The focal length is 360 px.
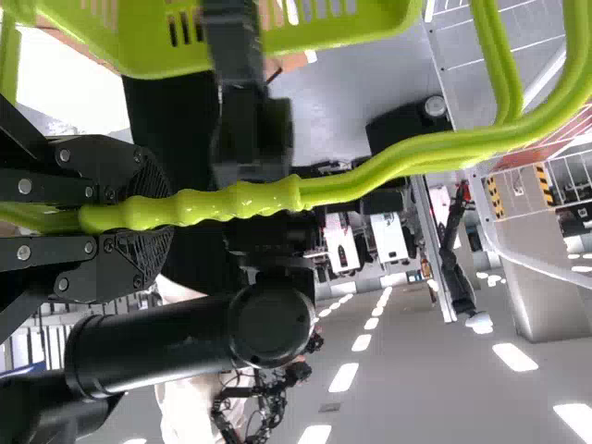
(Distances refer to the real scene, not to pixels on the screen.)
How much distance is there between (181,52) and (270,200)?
0.272 metres

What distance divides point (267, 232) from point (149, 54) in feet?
0.700

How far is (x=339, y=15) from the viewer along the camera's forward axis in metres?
0.337

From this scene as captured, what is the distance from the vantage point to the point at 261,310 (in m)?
0.339

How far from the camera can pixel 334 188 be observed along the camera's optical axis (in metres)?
0.161

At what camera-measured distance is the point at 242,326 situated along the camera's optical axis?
1.093 feet

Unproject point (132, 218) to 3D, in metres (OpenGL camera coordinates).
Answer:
(-0.071, 0.000, -0.159)

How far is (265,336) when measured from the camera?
0.333 meters

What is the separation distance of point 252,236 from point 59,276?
229 mm

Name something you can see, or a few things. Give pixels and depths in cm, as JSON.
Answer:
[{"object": "knobbly plastic handle", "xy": [251, 198], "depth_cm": 16.1}]

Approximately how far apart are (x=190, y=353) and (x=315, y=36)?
0.319 metres

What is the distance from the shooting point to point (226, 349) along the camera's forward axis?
0.332m

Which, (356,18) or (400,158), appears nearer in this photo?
(400,158)

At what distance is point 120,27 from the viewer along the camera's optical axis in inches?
13.73

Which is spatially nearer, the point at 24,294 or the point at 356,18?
the point at 24,294

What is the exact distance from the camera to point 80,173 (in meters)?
0.152

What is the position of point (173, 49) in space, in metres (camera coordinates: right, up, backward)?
(-0.121, 0.168, -0.358)
